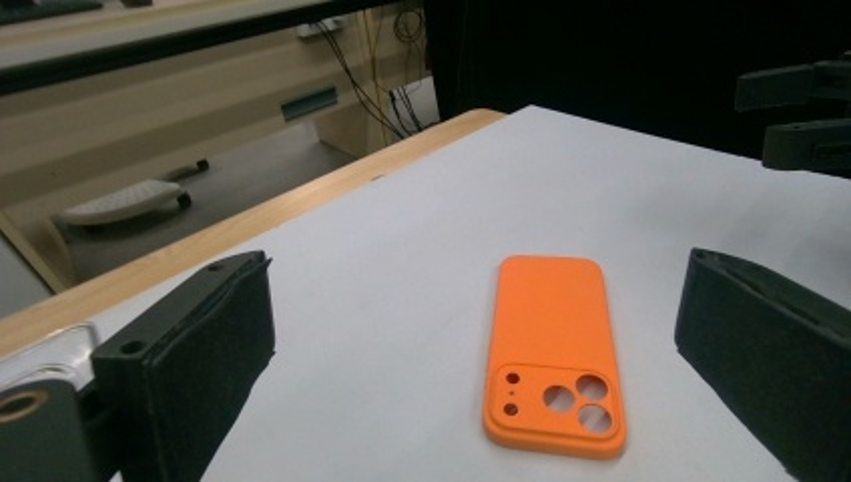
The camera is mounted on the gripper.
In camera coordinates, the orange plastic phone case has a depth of 245 millimetres.
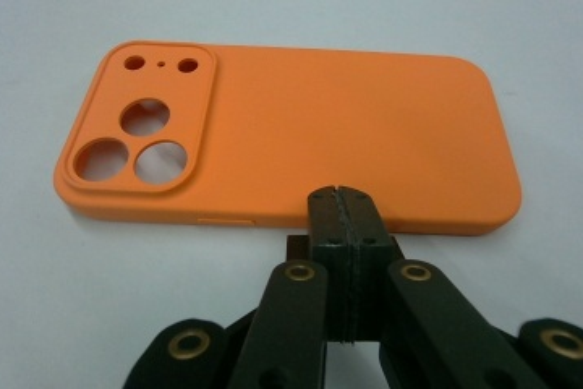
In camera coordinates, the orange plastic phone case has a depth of 117 millimetres.
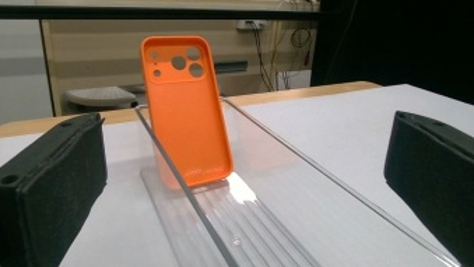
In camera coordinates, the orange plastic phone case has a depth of 321 millimetres.
